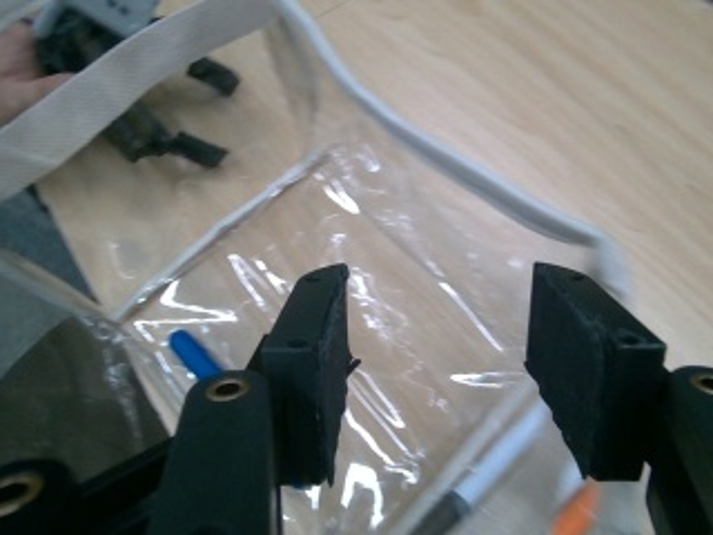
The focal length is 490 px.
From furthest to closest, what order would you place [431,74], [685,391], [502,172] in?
[431,74] → [502,172] → [685,391]

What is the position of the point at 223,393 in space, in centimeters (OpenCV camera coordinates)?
(-1.8, 1.8, 6.9)

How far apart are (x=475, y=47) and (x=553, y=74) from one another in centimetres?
7.6

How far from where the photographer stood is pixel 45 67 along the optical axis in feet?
1.10

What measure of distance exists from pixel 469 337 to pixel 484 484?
93 millimetres

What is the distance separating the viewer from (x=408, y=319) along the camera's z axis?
336 mm

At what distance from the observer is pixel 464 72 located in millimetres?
428

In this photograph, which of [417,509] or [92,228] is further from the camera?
[92,228]

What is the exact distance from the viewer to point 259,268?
0.36m

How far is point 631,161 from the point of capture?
0.37 metres

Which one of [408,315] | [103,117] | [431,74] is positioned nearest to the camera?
[103,117]

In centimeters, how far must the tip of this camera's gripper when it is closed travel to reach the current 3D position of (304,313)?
4.0

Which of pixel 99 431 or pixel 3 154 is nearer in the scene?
pixel 3 154

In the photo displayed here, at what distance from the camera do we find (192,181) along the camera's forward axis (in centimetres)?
40.6

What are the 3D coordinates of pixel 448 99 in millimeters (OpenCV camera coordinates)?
(81, -147, 417)

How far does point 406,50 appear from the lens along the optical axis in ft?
1.46

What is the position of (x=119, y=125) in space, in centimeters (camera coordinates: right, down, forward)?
(-16.9, -10.1, 36.0)

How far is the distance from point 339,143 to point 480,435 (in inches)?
9.97

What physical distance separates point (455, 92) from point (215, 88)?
0.21m

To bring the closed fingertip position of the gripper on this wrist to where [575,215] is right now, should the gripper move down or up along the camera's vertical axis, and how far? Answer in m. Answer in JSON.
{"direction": "up", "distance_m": 0.047}

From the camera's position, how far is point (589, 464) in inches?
2.87

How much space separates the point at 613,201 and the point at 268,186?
0.27 meters

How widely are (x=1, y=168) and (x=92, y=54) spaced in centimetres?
15.4

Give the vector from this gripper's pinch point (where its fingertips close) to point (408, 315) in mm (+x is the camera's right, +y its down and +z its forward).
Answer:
(18, 27, 226)

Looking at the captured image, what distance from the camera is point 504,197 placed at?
0.14 m

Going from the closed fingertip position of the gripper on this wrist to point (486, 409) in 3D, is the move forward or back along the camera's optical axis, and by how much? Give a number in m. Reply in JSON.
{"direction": "forward", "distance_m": 0.194}

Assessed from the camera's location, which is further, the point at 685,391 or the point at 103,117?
the point at 103,117
